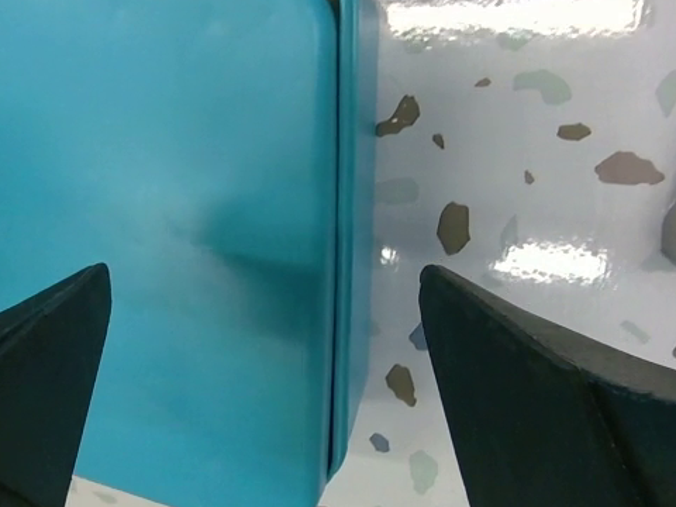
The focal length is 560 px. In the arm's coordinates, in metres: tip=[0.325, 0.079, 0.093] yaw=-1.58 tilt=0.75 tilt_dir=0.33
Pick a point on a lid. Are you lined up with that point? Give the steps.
Lid: at (55, 119)
Going straight down, the gripper lands at: (279, 265)
Offset right in the image ≈ -0.072 m
Offset up in the image ≈ 0.042 m
Image right, in the arm's axes = (cos(yaw), sin(yaw)) = (cos(-1.58), sin(-1.58)) = (-0.009, -1.000)
Image up, in the arm's axes = (-sin(yaw), cos(yaw)) = (1.000, -0.009)
Move = offset right * image right + offset up * image up = -0.072 * (-0.009, -1.000) + 0.042 * (1.000, -0.009) = (0.043, 0.072) m
Goal = tip + move = (0.325, 0.079) + (0.043, 0.072) = (0.368, 0.151) m
Distance to move = sqrt(0.043^2 + 0.072^2) = 0.084 m
Lined up (within 0.02 m)? 0.084 >= 0.02, so no
